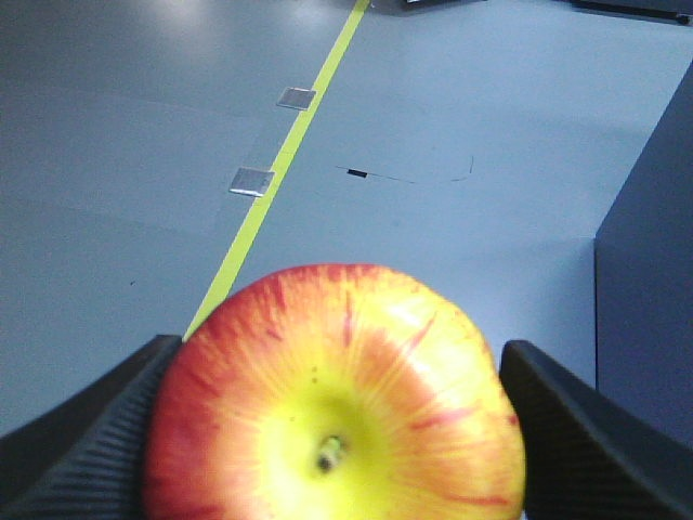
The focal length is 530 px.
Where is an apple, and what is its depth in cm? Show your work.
Position in the image: (336, 394)
Edges: (159, 392), (504, 392)
Apparent size = 504 - 159 = 345 px
Real size ≈ 6.6 cm
Depth = focal length * real size / apparent size = 530 * 6.6 / 345 = 10.1 cm
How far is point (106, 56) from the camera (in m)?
2.177
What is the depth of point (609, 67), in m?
2.034
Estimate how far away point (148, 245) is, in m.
1.561
